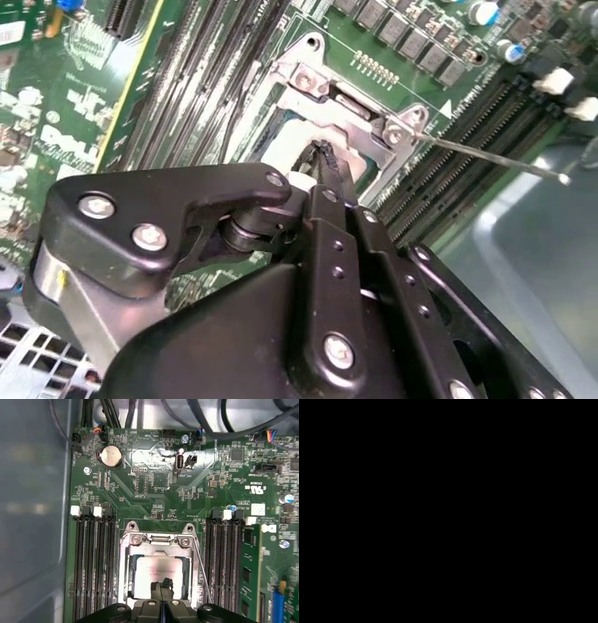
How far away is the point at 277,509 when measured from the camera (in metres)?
0.180

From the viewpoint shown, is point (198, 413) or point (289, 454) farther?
point (289, 454)

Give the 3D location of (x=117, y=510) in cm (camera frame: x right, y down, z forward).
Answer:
(-3.1, -0.3, 18.2)

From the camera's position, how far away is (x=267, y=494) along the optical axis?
0.593 ft

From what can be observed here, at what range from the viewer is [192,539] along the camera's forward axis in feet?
0.582

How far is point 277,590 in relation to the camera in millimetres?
177

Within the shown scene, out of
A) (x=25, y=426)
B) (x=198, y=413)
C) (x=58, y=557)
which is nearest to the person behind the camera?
(x=25, y=426)

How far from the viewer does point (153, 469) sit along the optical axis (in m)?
0.183

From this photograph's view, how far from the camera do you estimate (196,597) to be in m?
0.178

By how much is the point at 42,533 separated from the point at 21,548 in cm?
2.4

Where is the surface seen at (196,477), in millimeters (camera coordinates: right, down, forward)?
(46, -35, 182)

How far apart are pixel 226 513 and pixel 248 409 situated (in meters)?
0.124

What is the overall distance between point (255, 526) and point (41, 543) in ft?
0.572

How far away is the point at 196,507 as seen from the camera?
0.181m

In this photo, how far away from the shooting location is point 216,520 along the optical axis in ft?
0.569

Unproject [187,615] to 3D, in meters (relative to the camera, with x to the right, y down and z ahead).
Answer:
(0.021, 0.055, 0.099)

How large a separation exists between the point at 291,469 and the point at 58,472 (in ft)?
0.729

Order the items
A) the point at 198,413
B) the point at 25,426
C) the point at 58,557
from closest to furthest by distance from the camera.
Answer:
the point at 25,426 < the point at 198,413 < the point at 58,557

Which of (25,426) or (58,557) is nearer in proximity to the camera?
(25,426)

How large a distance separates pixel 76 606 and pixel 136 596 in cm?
6.1

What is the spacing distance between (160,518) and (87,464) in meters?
0.090

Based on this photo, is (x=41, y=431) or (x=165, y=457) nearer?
(x=41, y=431)

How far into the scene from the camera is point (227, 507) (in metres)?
0.181
